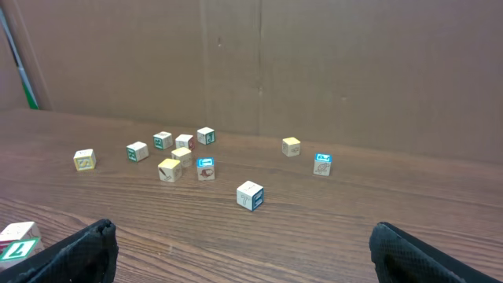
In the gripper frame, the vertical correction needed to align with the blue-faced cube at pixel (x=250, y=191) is 0.161 m down.
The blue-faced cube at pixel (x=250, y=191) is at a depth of 0.389 m.
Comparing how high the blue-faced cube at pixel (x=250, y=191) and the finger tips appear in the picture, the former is higher.
